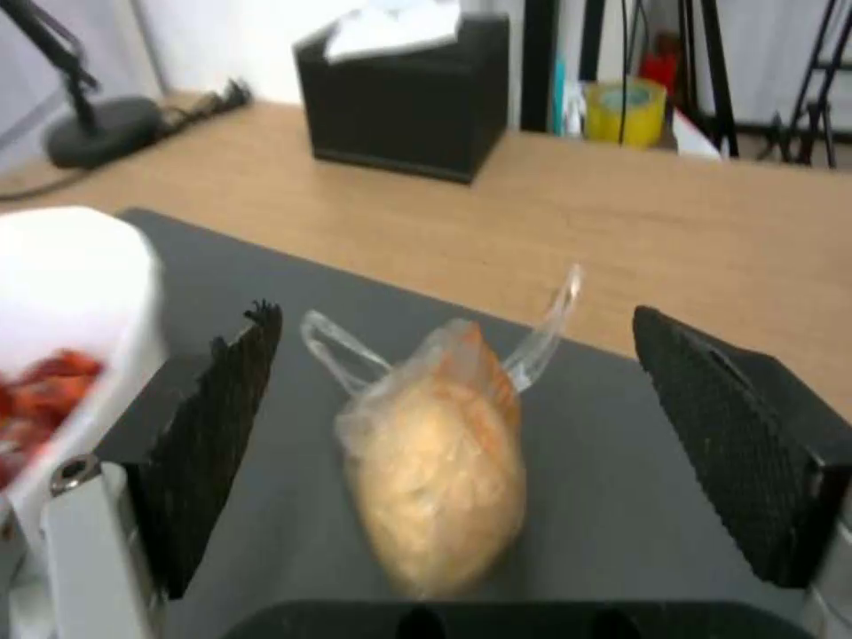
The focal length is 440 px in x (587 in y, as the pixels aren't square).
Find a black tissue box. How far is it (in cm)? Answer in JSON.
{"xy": [408, 97], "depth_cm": 43.5}
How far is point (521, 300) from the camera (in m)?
0.318
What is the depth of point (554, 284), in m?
0.324
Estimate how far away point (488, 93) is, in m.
0.450
